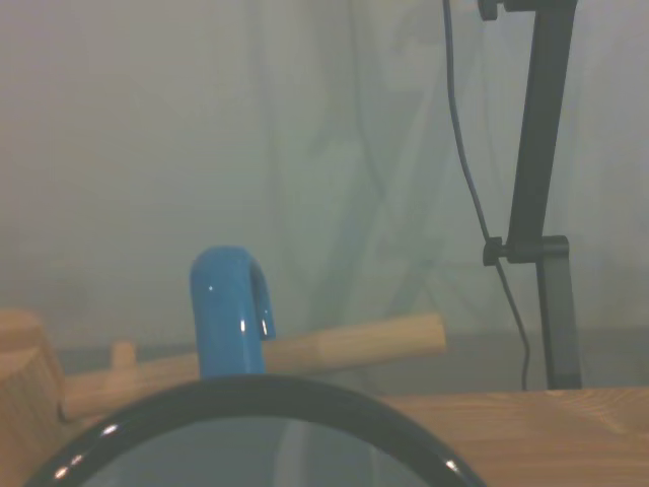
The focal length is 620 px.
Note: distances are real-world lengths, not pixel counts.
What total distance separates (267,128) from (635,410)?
1.443 ft

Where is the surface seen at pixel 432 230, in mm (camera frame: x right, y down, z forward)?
(136, -20, 773)

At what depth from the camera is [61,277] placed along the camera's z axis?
2.604 ft

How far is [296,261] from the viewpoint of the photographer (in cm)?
79.5

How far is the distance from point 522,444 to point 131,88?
1.621 feet

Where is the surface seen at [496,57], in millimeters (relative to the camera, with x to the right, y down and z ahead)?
(176, -193, 637)

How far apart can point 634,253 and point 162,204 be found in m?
0.605

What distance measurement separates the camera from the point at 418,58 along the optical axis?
62.6cm

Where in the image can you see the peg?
[350,344]

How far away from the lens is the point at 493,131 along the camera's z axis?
0.690m

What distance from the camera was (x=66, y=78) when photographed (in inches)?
24.60

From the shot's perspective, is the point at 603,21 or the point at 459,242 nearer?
the point at 603,21

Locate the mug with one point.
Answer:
[242, 394]

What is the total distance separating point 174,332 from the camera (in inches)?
34.23

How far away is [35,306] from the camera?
821mm

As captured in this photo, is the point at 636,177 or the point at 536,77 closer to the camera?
the point at 536,77

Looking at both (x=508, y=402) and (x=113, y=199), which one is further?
(x=113, y=199)

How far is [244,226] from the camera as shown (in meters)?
0.754

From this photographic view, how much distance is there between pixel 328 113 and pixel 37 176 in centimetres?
32.9
